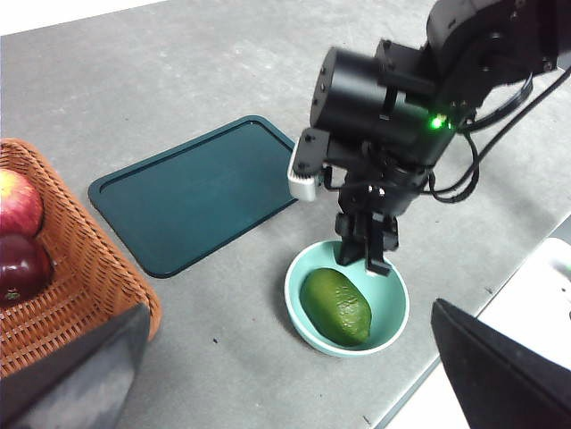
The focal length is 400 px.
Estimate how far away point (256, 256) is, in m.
0.46
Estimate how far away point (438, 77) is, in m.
0.28
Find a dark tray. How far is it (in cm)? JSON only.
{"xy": [179, 205], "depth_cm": 49.1}
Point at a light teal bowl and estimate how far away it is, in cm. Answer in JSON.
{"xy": [385, 294], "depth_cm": 41.8}
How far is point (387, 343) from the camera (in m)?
0.35
